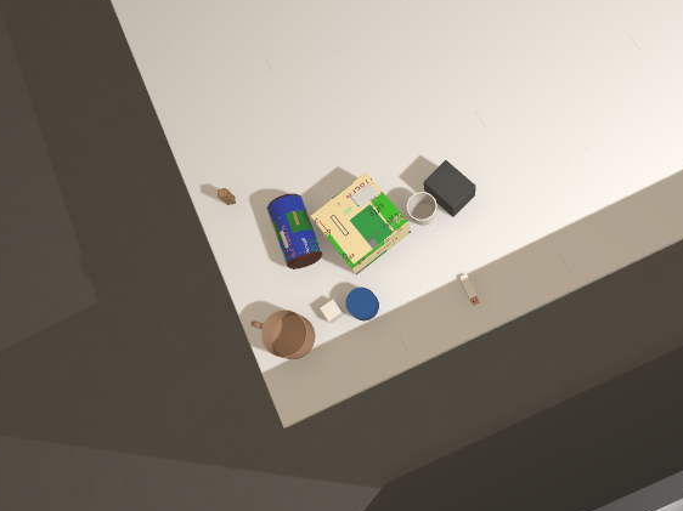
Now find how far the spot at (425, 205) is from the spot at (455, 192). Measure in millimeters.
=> 74 mm.
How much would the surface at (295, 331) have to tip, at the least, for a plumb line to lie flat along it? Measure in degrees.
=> 90 degrees.
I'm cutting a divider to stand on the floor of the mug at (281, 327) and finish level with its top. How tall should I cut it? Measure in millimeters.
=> 62 mm.
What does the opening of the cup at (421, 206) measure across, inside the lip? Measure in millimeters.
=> 47 mm.
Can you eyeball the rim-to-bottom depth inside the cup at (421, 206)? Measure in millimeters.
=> 47 mm.
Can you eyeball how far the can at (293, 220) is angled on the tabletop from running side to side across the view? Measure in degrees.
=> 70 degrees.
